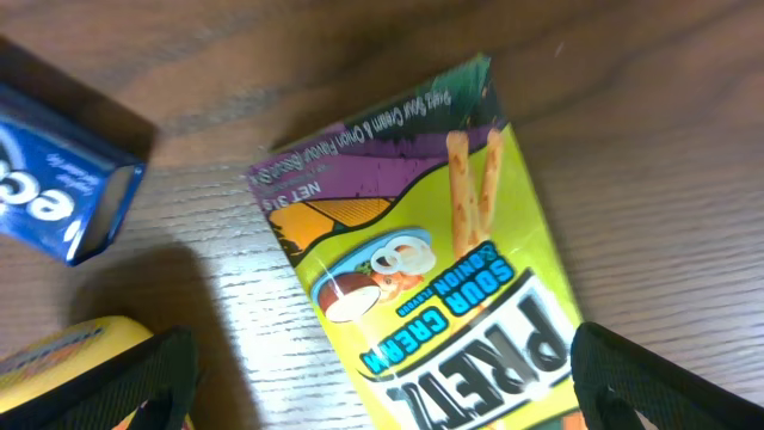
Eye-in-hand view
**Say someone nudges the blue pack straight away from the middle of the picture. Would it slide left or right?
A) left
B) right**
A

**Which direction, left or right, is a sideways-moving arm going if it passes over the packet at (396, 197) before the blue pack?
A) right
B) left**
B

